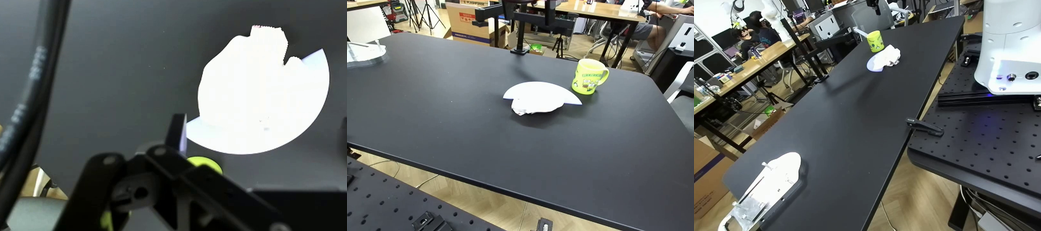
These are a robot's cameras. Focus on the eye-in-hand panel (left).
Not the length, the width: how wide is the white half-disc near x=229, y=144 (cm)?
19 cm.
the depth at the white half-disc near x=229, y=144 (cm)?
49 cm.
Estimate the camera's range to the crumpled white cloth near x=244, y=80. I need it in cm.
42 cm.
